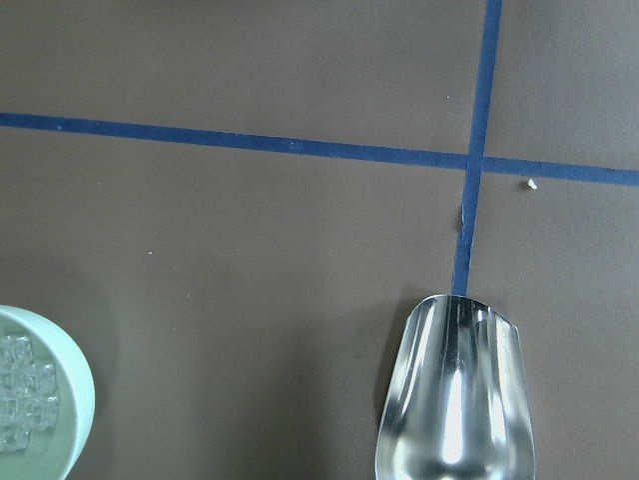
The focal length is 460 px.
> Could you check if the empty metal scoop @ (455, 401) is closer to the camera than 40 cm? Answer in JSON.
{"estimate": true}
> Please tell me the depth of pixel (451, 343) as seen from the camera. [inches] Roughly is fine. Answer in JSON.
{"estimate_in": 12}
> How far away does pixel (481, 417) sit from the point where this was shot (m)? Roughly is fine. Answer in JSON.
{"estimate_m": 0.30}
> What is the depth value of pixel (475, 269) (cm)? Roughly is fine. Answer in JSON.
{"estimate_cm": 31}
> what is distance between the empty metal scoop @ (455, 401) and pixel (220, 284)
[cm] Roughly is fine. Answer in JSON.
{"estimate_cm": 18}
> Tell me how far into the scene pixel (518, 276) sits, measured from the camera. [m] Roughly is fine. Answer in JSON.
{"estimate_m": 0.31}
